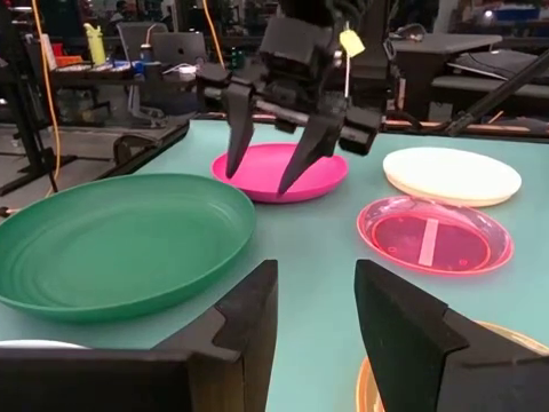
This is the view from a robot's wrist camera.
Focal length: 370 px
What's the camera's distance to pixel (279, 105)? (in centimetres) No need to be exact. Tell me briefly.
Pixel (279, 105) sits about 36 centimetres away.
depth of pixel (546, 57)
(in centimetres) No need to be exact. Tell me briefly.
Depth: 64 centimetres.
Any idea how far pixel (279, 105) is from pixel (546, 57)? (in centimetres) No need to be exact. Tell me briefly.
~57 centimetres
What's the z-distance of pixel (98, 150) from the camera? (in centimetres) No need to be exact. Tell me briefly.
Roughly 345 centimetres.
